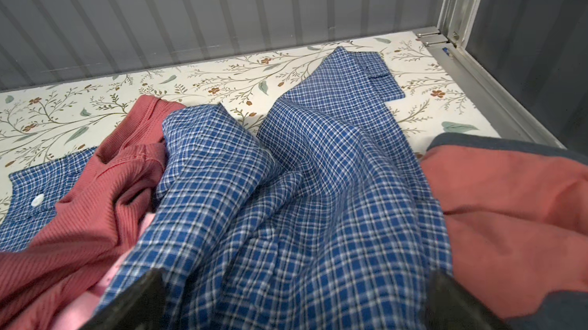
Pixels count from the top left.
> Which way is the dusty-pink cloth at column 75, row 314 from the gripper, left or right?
left
